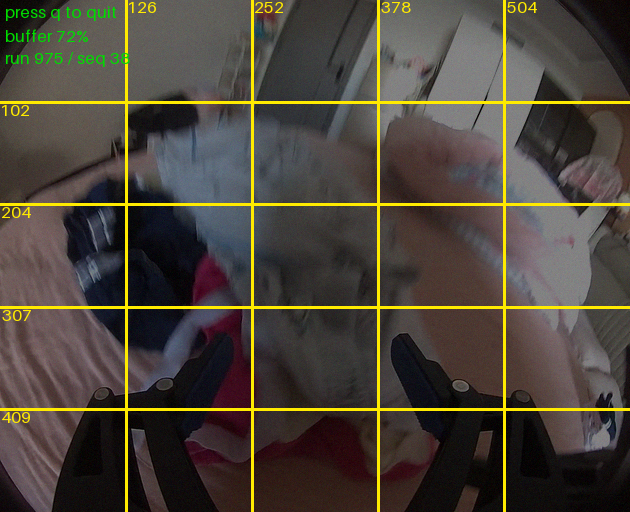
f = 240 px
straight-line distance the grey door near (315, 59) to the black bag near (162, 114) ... 157.3cm
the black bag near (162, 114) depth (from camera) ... 112.7cm
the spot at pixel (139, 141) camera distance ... 110.2cm
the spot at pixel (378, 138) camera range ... 168.4cm
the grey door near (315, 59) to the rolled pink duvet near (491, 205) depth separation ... 119.5cm
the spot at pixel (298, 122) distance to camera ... 213.9cm
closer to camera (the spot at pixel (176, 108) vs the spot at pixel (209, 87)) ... the spot at pixel (176, 108)
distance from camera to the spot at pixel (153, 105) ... 109.7cm
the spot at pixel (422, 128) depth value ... 54.4cm
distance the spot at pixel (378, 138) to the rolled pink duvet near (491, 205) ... 142.2cm
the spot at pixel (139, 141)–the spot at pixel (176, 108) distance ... 35.4cm
